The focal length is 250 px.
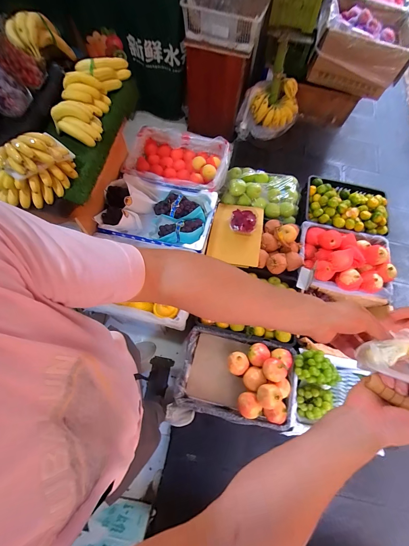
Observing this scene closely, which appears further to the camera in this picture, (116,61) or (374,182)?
(374,182)

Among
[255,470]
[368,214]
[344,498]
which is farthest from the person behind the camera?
[368,214]

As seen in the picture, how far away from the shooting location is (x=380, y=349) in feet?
1.262

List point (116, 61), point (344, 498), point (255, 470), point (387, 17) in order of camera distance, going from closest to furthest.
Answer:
point (255, 470), point (116, 61), point (344, 498), point (387, 17)

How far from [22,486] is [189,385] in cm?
104.0

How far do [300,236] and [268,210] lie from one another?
0.238m

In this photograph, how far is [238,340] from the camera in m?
1.215

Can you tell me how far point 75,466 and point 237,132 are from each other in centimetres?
229.7

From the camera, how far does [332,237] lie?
135.6cm

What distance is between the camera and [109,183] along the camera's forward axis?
1292mm

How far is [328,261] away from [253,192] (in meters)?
0.567

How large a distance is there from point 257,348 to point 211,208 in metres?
0.729

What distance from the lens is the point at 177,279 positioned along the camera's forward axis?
0.343 meters

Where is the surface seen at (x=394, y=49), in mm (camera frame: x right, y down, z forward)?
(1111, -1304, 1487)

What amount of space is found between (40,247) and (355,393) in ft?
1.461

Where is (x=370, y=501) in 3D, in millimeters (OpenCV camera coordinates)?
(800, 1097, 1225)

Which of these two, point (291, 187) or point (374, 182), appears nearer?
point (291, 187)

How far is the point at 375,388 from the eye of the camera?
36.3 centimetres

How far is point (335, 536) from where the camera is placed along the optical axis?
3.818ft

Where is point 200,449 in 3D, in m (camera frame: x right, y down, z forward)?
(-0.019, 0.863, 1.245)

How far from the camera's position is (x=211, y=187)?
1.342 metres

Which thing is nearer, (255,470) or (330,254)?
(255,470)

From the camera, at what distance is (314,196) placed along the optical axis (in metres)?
1.539
